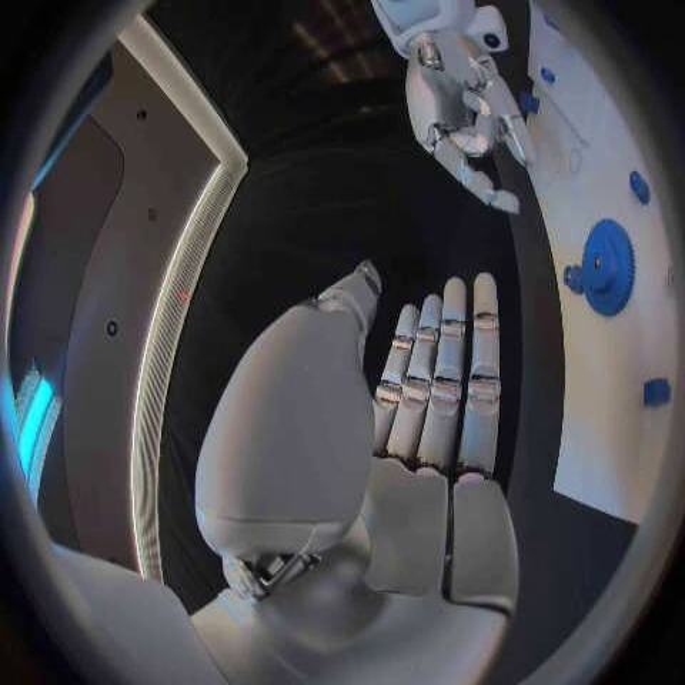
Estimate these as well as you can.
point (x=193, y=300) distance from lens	898mm
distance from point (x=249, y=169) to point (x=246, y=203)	496mm
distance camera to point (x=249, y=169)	1260mm
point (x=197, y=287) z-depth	925mm
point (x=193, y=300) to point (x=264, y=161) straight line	1031mm
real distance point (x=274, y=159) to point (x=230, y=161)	390mm
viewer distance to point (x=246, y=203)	1060mm
